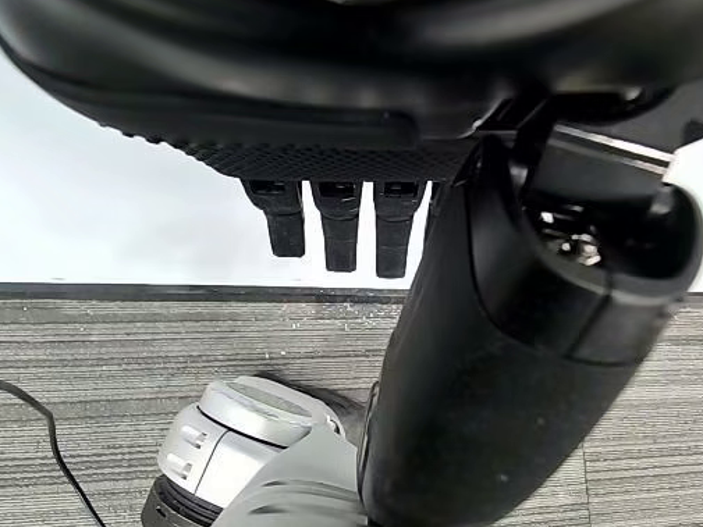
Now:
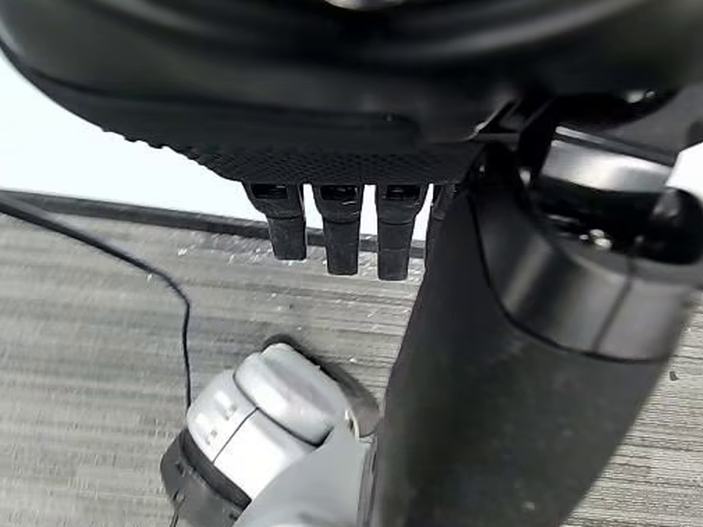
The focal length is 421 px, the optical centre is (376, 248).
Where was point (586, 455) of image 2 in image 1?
on the gripper
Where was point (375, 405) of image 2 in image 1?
hidden
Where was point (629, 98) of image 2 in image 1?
on the gripper
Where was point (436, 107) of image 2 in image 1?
on the gripper
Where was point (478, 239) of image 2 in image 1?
on the gripper
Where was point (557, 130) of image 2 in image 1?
on the gripper
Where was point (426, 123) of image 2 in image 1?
on the gripper
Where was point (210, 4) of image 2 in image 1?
on the gripper
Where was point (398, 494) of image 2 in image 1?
on the gripper
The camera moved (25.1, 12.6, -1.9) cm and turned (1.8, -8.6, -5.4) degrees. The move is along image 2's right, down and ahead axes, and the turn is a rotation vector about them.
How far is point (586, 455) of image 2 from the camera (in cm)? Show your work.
In image 1: it moves with the camera, so can't triangulate
Depth ~ 6.9 cm
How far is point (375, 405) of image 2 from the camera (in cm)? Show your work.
In image 1: hidden, so can't triangulate
Depth ~ 57.7 cm
